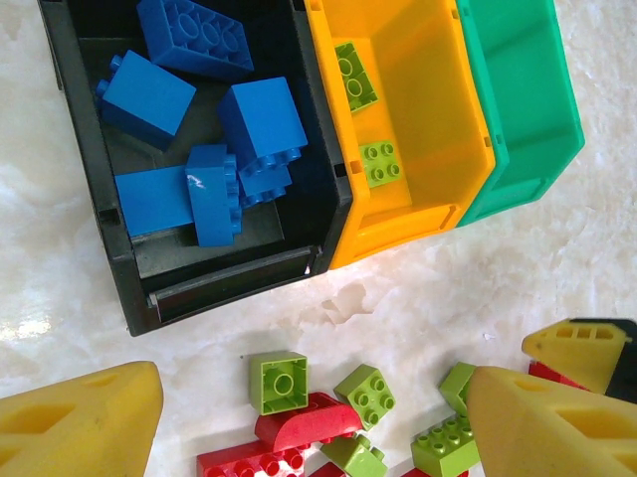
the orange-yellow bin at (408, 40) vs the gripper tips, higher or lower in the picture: higher
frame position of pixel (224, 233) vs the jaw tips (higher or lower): higher
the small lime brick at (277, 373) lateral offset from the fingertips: left 0.023 m
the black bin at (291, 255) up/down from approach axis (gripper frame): down 0.030 m
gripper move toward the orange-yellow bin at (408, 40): right 0.069 m, up 0.080 m, forward 0.256 m
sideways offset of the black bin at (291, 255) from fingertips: left 0.013 m
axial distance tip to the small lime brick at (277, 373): 0.113 m
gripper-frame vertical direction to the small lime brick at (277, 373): down
